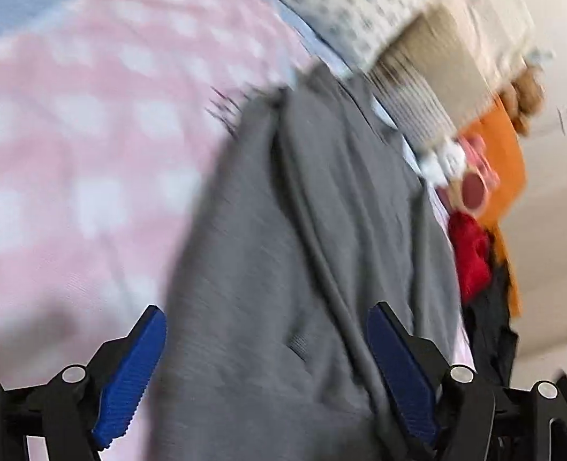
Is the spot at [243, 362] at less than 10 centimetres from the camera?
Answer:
no
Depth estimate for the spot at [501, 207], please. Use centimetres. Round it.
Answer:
134
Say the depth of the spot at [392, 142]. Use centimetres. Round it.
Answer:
63
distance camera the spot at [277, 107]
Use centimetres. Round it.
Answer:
34
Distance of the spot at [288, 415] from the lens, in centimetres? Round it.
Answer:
20
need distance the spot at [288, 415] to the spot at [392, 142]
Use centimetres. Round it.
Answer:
56
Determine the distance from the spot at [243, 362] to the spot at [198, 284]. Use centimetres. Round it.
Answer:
6
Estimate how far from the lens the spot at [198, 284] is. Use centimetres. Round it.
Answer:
20
